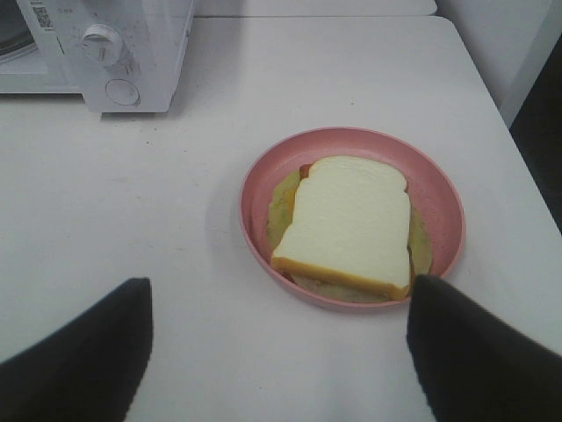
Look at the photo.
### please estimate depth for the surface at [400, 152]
Seen from the camera, the surface at [400, 152] lies at a depth of 47.0 centimetres.

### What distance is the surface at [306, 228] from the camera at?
The surface at [306, 228] is at a depth of 37.2 centimetres.

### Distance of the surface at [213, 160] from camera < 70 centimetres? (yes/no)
yes

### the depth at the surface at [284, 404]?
The range from the camera to the surface at [284, 404] is 33.1 centimetres.

